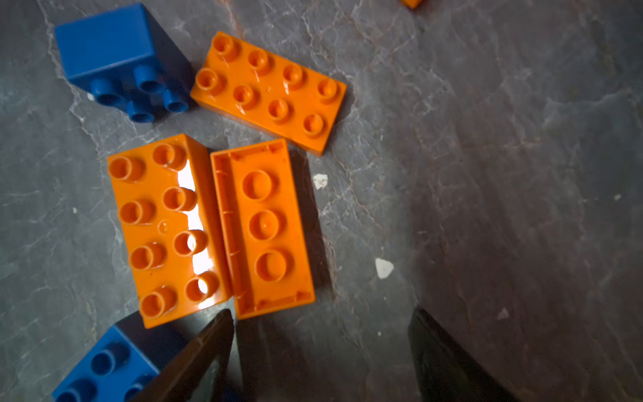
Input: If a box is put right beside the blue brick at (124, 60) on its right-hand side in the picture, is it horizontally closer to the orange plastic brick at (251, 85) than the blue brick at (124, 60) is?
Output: yes
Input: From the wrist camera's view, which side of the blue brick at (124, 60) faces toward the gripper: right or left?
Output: right
